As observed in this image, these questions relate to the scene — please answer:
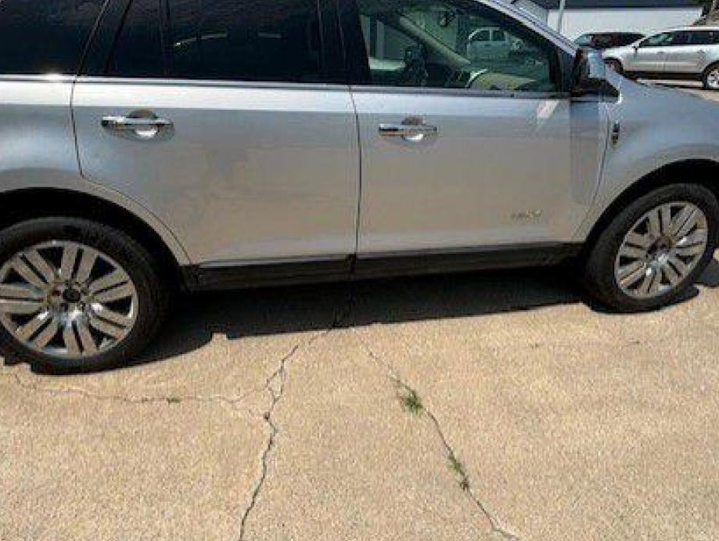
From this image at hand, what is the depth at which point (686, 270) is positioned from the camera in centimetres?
320

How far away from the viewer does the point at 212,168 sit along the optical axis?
220 cm

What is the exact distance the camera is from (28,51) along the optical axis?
1.97 metres

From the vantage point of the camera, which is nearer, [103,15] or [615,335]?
[103,15]

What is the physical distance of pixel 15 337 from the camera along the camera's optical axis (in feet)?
7.67

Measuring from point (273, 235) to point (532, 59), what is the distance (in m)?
1.58

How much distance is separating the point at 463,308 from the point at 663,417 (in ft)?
3.70

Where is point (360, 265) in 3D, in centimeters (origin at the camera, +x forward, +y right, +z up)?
(263, -1, 3)

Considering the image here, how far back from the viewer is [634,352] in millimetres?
2854

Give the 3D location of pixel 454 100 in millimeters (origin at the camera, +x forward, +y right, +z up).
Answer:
(2423, 448, 819)

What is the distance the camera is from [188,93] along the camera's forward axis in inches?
82.3

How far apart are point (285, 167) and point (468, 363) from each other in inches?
53.5

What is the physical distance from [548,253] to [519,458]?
1212 millimetres

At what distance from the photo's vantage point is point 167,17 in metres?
2.09

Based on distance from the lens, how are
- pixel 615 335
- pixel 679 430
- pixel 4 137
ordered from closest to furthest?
pixel 4 137 < pixel 679 430 < pixel 615 335

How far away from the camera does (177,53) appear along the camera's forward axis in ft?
6.89

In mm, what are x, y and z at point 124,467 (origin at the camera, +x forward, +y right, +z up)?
(2010, -931, -767)

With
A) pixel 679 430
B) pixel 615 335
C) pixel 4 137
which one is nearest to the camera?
pixel 4 137

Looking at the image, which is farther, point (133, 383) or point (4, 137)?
point (133, 383)

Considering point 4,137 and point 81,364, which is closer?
point 4,137

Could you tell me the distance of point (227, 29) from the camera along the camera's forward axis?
2151 millimetres

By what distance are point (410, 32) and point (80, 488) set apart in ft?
8.24

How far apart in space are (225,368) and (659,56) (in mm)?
16095
